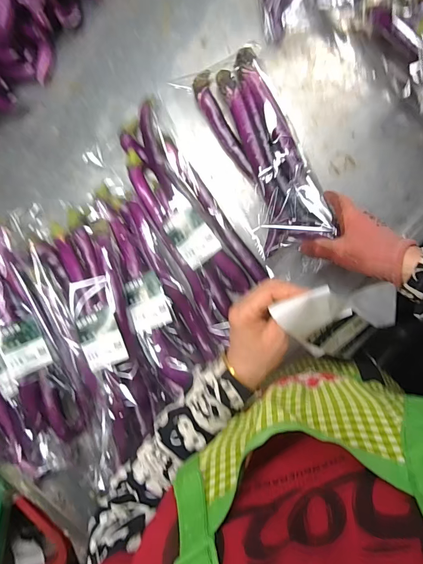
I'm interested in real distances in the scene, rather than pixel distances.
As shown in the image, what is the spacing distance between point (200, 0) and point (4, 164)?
1.401ft

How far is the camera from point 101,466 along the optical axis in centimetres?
49.1

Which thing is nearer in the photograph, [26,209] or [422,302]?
[422,302]

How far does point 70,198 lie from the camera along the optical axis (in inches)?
22.96

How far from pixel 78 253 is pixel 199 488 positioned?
0.395 m

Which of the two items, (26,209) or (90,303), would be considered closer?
(90,303)

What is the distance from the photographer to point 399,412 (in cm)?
27.6

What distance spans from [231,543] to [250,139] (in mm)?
475

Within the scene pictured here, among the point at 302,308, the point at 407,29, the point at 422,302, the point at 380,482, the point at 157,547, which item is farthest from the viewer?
the point at 407,29

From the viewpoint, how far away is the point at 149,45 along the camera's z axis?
55.5 centimetres

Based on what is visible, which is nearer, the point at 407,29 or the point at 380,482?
the point at 380,482

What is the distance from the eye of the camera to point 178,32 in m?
0.548

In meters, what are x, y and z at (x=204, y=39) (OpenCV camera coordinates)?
(-0.011, -0.388, 0.546)

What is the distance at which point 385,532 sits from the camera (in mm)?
196

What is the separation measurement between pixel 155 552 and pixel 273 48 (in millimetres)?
649

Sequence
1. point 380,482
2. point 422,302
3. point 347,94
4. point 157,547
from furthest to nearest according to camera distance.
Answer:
point 347,94 → point 422,302 → point 157,547 → point 380,482

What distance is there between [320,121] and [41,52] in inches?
18.07

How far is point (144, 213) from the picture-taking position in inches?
21.33

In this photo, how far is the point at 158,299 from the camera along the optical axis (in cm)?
51.1

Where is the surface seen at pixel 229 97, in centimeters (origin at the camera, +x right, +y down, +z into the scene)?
(2.7, -27.4, 50.6)

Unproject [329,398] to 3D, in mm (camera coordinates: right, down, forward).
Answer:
(109, 108, 315)

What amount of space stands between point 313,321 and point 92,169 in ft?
1.459

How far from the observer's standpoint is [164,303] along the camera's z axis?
1.682 feet
